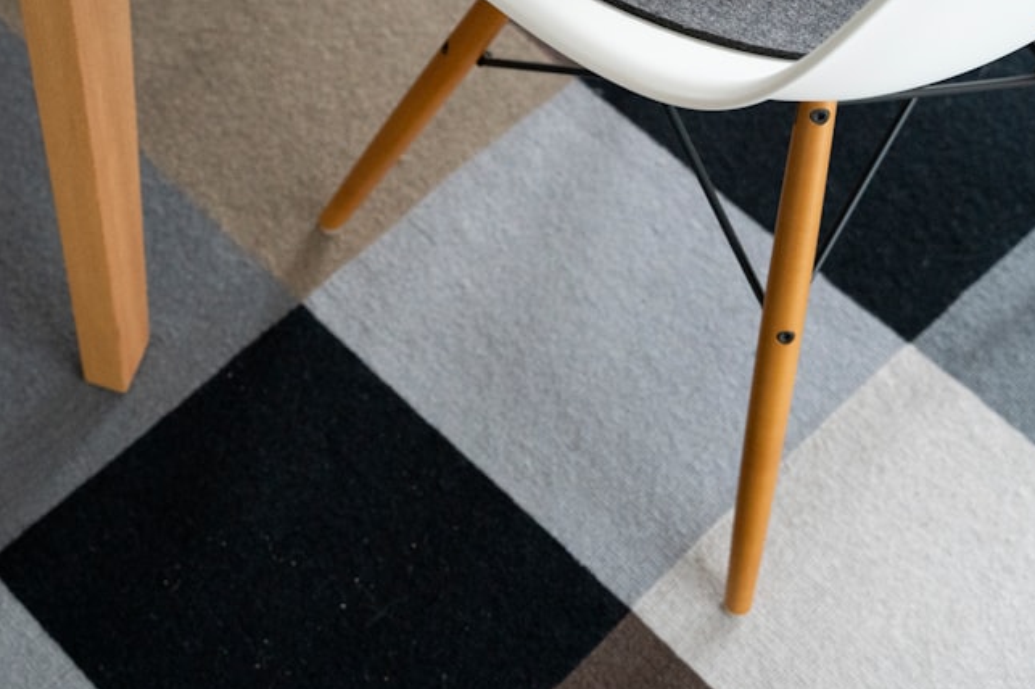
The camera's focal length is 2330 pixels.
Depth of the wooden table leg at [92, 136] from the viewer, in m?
1.388 m.
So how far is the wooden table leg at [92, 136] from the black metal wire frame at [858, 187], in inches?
19.7 in.
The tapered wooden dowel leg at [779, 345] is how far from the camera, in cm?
143.2 cm.
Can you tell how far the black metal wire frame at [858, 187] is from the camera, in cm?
150.8 cm.
